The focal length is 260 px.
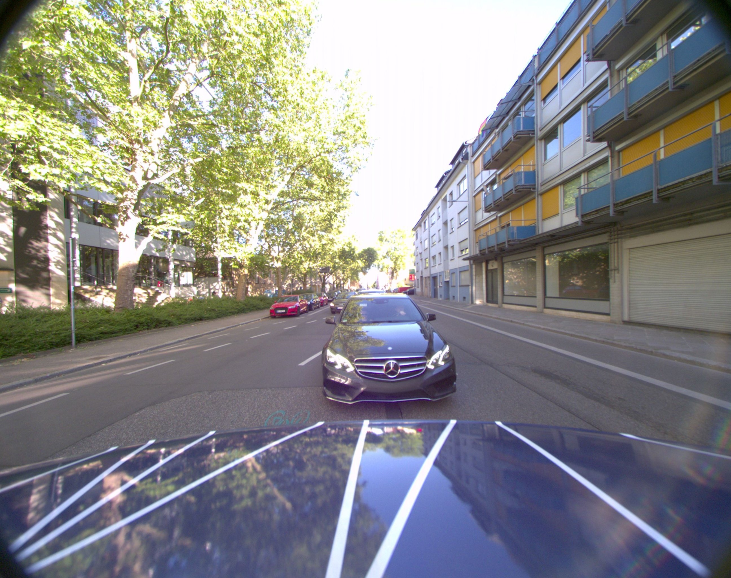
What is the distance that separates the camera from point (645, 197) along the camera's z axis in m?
6.71

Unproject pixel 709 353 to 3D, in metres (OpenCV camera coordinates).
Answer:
(7.60, 1.36, 5.69)

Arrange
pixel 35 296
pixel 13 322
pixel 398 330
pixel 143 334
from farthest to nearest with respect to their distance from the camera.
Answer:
pixel 35 296 → pixel 143 334 → pixel 13 322 → pixel 398 330

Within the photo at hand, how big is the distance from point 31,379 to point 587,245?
1707 centimetres

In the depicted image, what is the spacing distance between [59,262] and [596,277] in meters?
31.8

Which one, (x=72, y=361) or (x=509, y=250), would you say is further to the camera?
(x=509, y=250)

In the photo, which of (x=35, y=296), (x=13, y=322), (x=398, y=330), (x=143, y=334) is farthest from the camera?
(x=35, y=296)

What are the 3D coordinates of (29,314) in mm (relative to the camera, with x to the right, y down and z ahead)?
(-10205, 687, 7754)

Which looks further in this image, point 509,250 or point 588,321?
point 509,250

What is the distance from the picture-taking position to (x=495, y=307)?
1779 cm

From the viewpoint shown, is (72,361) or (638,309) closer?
(72,361)

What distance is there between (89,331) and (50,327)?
0.93m

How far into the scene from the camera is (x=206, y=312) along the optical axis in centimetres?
1450

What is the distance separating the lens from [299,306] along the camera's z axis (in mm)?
16679

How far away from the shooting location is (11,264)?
12.0 m

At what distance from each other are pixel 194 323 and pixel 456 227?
22.7 meters

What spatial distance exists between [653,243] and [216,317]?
18.8 m

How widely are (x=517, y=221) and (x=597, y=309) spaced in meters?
7.02

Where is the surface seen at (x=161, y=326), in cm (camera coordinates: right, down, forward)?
(-864, 146, 1080)

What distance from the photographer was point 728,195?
19.5 feet

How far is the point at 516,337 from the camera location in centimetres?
866

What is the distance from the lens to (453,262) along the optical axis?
26.5 meters

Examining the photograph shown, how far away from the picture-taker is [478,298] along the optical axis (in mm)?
20918
